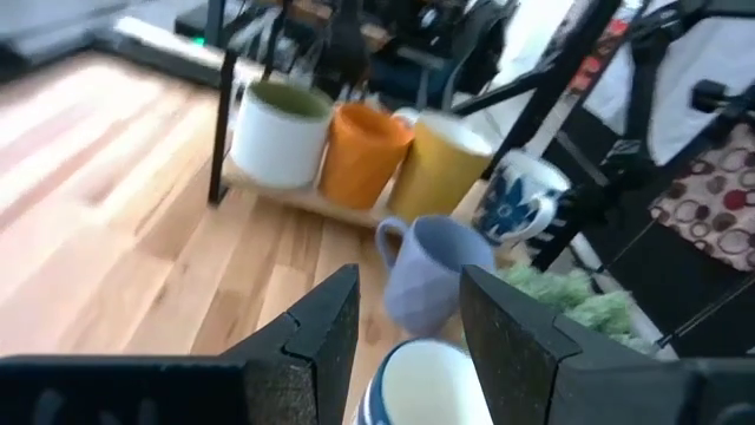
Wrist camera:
Prompt: To crop the blue-grey mug at 431,272 out of the photo while keeping the loose white mug at 426,384, which edge should you trim from: bottom or top?
Response: Top.

Prompt: Using a heat-style depth colormap where near is light and far is dark, would the loose white mug at 426,384 or the blue-grey mug at 431,272 be the lighter patch? Answer the blue-grey mug at 431,272 or the loose white mug at 426,384.
Response: The loose white mug.

Prompt: If you crop this photo a little at a time from the bottom edge, which of the loose white mug at 426,384 or the blue-grey mug at 431,272 gets cut off first?
Response: The loose white mug.

